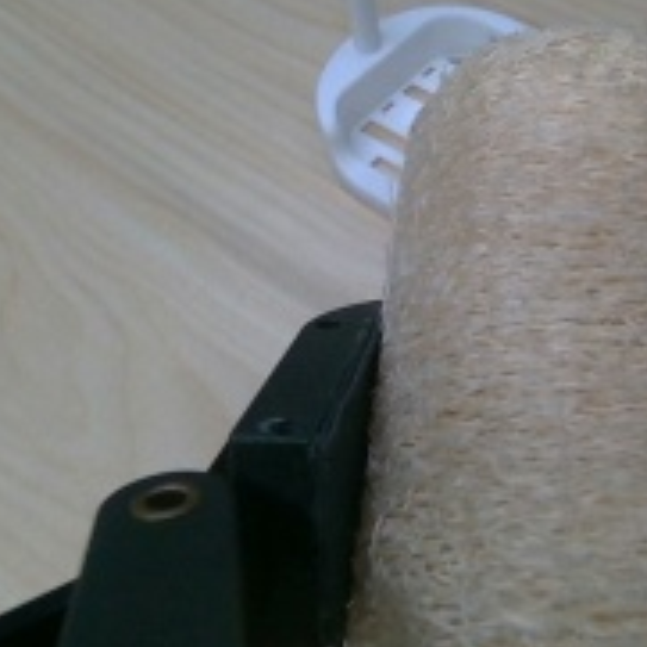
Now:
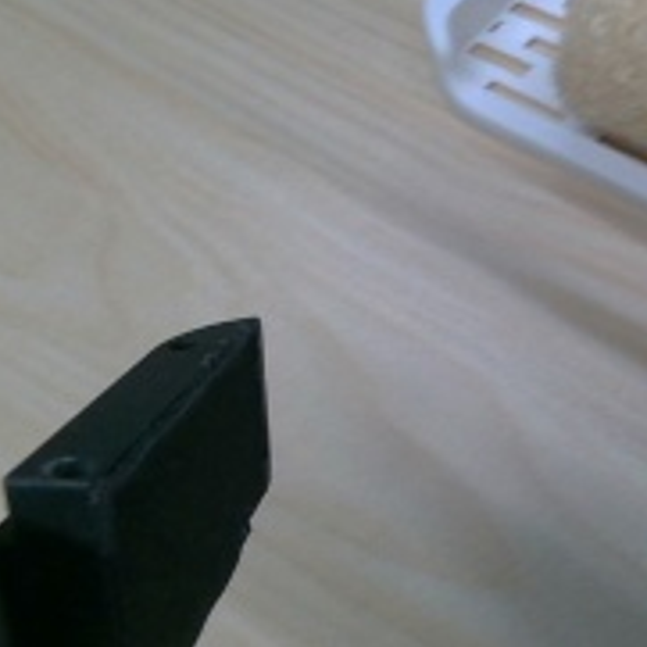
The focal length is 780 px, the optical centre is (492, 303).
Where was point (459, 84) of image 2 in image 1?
[345, 161]
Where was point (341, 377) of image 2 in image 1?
[208, 427]
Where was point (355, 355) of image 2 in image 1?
[224, 408]
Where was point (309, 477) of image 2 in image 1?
hidden
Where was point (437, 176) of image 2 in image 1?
[319, 244]
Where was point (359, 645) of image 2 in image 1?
out of view
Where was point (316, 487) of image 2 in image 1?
hidden
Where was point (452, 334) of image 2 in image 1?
hidden
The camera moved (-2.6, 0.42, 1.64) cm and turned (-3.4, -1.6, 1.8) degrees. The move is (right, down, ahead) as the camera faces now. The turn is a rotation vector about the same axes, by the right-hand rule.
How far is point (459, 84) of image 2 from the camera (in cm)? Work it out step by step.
In image 1: (345, 161)
Lens distortion: small
Corrected for the turn = (345, 161) rotated by (3.4, 1.6, -1.8) degrees = (361, 118)
Disparity in x = 361 − 459 = -98 px
Pixels from centre = 361 − 492 = -131 px
Depth = (focal length × move right − pixels from centre × move ahead) / disparity = (780 × (-2.6) − (-131) × 1.64) / (-98) = (-2028 − (-214.84)) / (-98) = -1813.16 / (-98) = 18.5 cm
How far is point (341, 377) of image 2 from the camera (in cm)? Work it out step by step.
In image 1: (208, 427)
Lens distortion: small
Corrected for the turn = (208, 427) rotated by (3.4, 1.6, -1.8) degrees = (238, 387)
Disparity in x = 238 − 341 = -103 px
Pixels from centre = 238 − 492 = -254 px
Depth = (focal length × move right − pixels from centre × move ahead) / disparity = (780 × (-2.6) − (-254) × 1.64) / (-103) = (-2028 − (-416.56)) / (-103) = -1611.44 / (-103) = 15.6 cm
